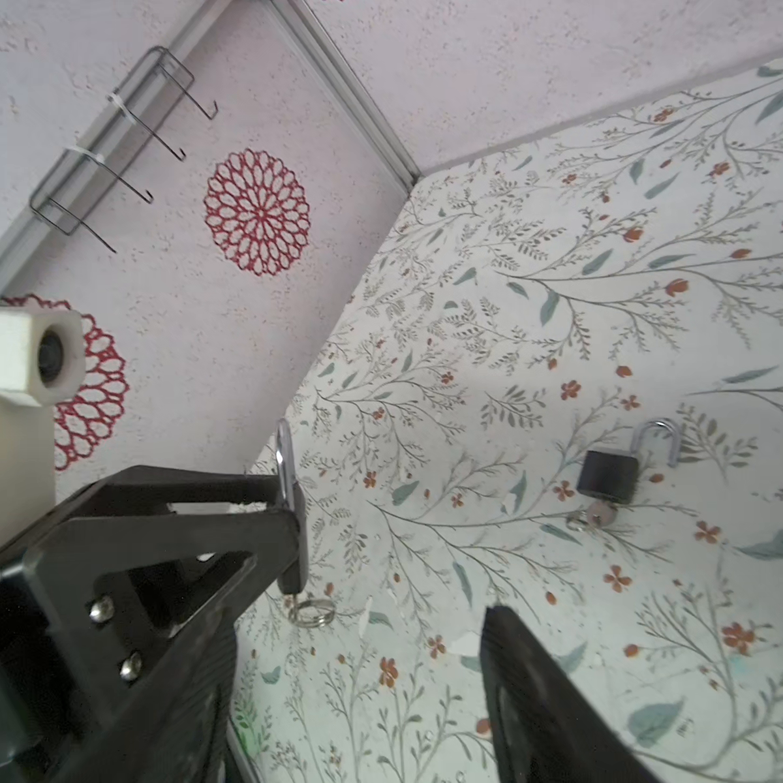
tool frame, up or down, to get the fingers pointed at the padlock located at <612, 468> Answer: down
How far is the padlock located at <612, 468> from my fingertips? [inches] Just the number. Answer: 10.1
